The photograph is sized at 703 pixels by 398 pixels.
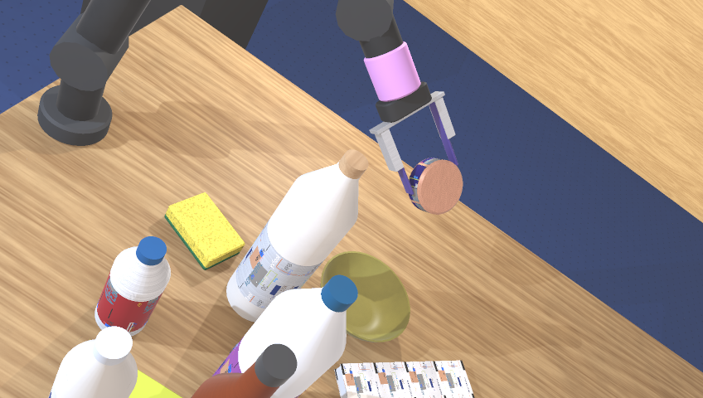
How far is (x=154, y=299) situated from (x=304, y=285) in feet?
0.917

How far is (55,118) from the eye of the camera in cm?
84.3

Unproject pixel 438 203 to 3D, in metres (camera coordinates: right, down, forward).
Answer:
(0.133, 0.007, 0.910)

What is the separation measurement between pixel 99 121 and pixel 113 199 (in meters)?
0.122

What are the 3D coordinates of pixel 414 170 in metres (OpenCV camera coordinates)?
(0.097, -0.044, 0.908)

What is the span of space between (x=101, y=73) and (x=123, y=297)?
0.996 ft

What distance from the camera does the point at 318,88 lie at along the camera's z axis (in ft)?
9.129

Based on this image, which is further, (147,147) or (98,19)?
(147,147)

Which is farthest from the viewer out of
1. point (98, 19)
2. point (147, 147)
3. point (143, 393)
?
point (147, 147)

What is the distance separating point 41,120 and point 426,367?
2.211ft

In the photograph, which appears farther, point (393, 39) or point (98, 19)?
point (393, 39)

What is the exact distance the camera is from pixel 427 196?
2.944 ft

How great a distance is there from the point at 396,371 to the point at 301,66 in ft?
7.052

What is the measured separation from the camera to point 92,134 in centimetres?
86.7

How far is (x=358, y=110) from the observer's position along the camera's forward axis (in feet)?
9.276

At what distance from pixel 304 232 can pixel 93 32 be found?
372mm

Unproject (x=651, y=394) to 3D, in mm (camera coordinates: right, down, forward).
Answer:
(587, 382, 1168)

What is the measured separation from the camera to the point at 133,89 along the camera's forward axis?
0.997 meters

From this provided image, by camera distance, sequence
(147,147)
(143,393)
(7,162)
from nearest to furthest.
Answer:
(143,393)
(7,162)
(147,147)

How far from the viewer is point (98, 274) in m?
0.772

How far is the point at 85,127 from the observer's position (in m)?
0.859

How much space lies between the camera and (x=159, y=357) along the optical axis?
74.5 cm
